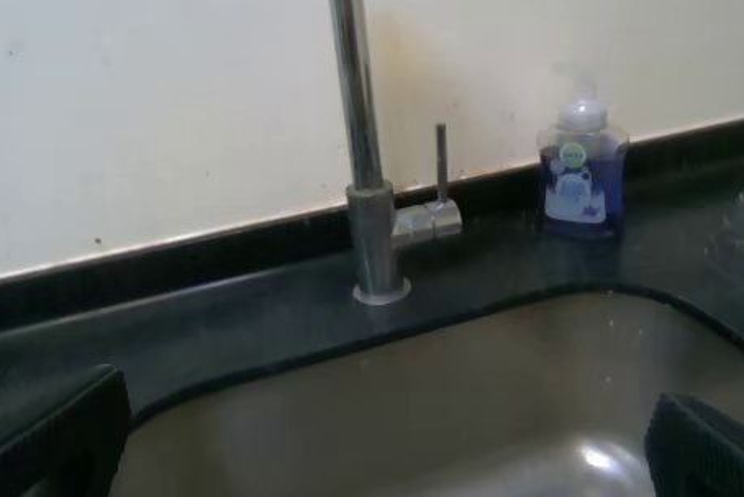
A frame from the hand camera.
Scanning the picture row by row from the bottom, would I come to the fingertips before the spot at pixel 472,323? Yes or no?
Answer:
yes
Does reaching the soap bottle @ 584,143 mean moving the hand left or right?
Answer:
right
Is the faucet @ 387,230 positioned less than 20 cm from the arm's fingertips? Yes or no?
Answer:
no
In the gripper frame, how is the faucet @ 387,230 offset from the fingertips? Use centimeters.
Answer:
left by 0.6, down by 12.6 and forward by 28.9
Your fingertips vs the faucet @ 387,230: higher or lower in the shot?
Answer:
lower
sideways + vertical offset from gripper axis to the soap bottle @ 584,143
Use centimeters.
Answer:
right by 16.7 and down by 9.0
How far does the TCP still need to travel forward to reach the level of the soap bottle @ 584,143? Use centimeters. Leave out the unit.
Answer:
38.6
